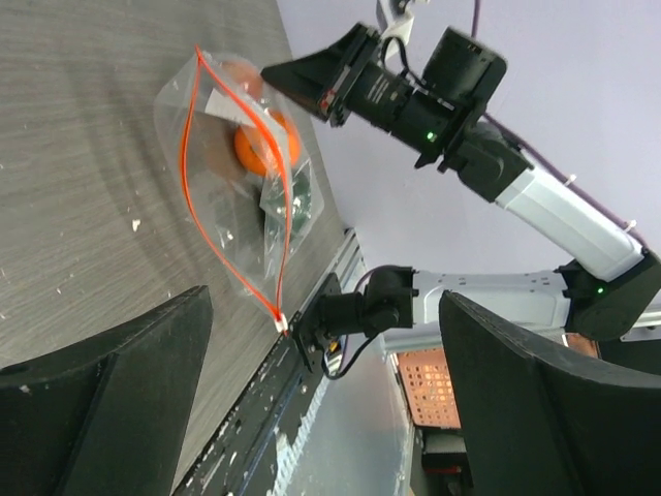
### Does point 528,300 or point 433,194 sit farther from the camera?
point 433,194

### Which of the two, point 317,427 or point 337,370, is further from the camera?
point 337,370

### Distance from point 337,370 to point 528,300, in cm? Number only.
29.8

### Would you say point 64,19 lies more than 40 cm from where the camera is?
No.

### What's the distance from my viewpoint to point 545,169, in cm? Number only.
44.3

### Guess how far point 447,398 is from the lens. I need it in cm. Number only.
102.1

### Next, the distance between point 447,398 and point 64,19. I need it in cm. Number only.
103.4

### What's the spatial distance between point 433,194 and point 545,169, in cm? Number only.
38.3

